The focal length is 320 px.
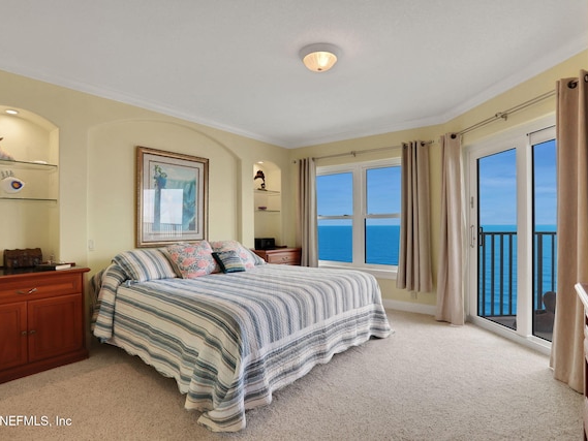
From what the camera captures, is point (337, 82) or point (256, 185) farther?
point (256, 185)

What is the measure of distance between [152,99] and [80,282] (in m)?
2.06

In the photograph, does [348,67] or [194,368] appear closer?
[194,368]

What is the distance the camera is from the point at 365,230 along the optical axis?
5068mm

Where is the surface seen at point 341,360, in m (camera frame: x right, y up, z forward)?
(0.42, -1.24, 2.87)

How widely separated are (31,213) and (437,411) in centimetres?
374

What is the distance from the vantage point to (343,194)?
17.4 ft

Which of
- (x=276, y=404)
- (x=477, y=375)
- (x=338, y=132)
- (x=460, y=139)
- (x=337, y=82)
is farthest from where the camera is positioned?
(x=338, y=132)

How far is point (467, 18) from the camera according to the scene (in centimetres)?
221

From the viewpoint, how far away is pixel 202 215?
426 centimetres

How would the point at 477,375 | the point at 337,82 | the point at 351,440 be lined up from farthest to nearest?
the point at 337,82, the point at 477,375, the point at 351,440

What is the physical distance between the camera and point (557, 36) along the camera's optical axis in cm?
244

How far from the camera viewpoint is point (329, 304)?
2.80m

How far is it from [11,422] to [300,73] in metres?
3.32

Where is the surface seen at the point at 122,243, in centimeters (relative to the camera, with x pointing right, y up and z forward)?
(-188, -25, 352)

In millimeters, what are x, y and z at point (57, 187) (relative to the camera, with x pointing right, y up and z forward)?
(-2232, 312, 3019)

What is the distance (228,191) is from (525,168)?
11.6ft

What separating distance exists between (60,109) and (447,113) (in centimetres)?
427

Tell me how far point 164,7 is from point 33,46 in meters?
1.27

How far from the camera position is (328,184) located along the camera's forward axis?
5511 millimetres

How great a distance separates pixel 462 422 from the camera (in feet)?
6.50

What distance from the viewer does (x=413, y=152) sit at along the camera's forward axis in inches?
172

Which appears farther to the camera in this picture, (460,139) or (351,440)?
(460,139)
